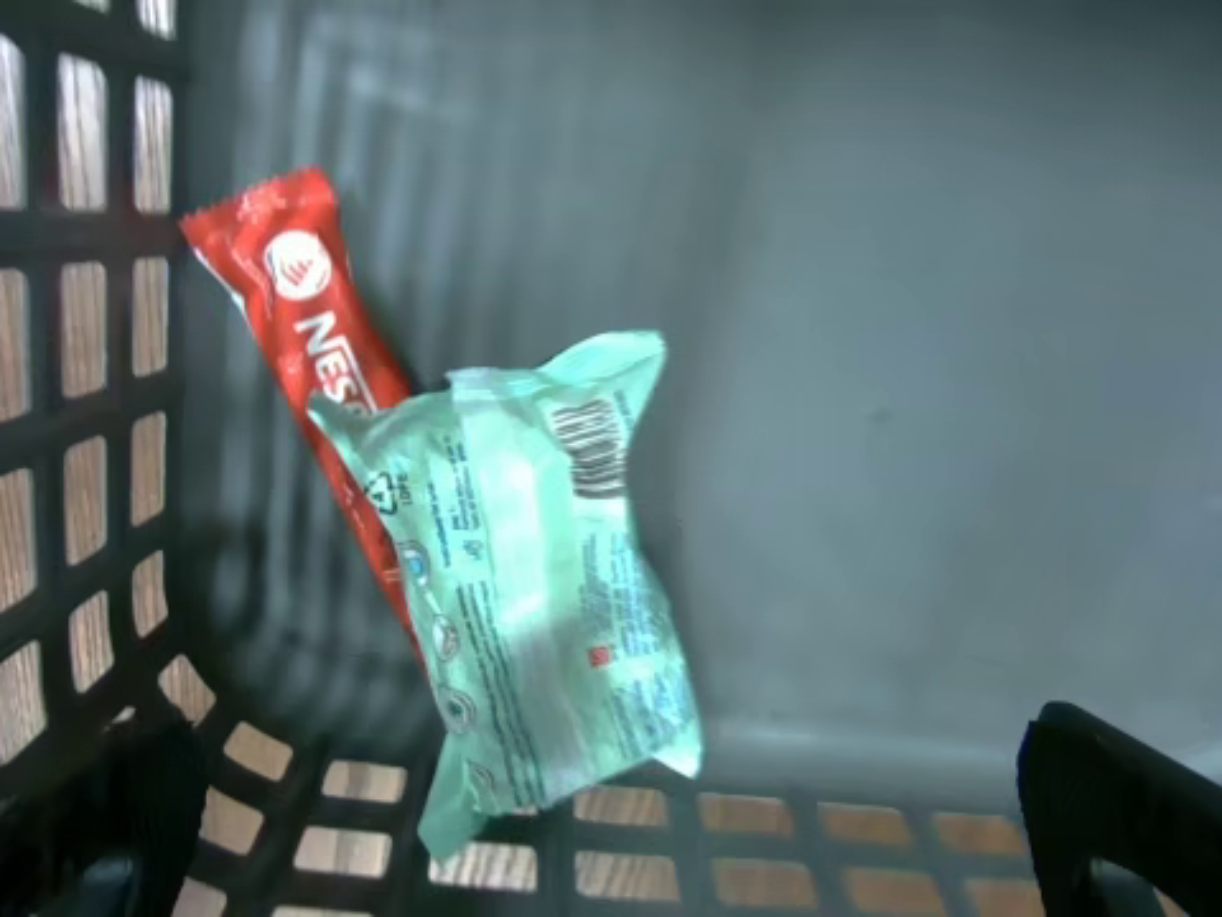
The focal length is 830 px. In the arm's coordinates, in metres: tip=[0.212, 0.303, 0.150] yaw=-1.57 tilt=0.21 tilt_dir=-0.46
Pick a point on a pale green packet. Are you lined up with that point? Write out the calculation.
Pale green packet: pixel (487, 467)
Going straight down, the gripper lands at: (572, 499)
Error right in the image ≈ -0.019 m
Error up in the image ≈ 0.009 m
Image right, in the arm's axes = (cos(yaw), sin(yaw)) = (cos(-1.57), sin(-1.57)) = (0.001, -1.000)
Image up, in the arm's axes = (-sin(yaw), cos(yaw)) = (1.000, 0.001)
Move = error right × image right + error up × image up = -0.019 × (0.001, -1.000) + 0.009 × (1.000, 0.001) = (0.009, 0.019) m
New position = tip + move = (0.212, 0.303) + (0.009, 0.019) = (0.221, 0.322) m
Distance to move = √(0.009² + 0.019²) = 0.021 m
Lined up (within 0.02 m)? 0.021 ≥ 0.02, so no
